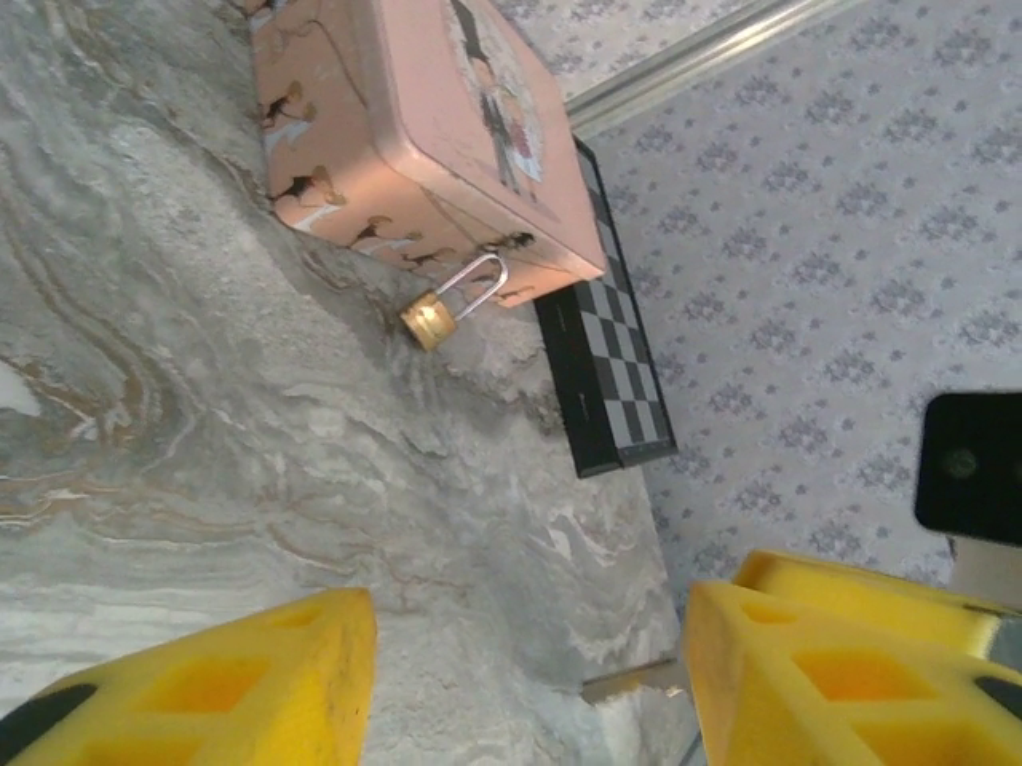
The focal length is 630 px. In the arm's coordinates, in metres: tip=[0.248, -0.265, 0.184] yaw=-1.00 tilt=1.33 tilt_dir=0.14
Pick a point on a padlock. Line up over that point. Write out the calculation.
Padlock: at (435, 313)
Spot straight below the gripper: left of the picture
Error right in the picture ~ 0.128 m
Error up in the picture ~ 0.227 m
Picture right, in the arm's axes = (cos(yaw), sin(yaw)) = (cos(-1.00), sin(-1.00)) = (0.540, -0.841)
Picture up, in the arm's axes = (-sin(yaw), cos(yaw)) = (0.841, 0.540)
Move = error right * picture right + error up * picture up = 0.128 * (0.540, -0.841) + 0.227 * (0.841, 0.540) = (0.260, 0.015) m
Goal = tip + move = (0.248, -0.265) + (0.260, 0.015) = (0.508, -0.250) m
Length of the move = sqrt(0.260**2 + 0.015**2) = 0.260 m
Lined up already (within 0.02 m)? 0.260 >= 0.02, so no
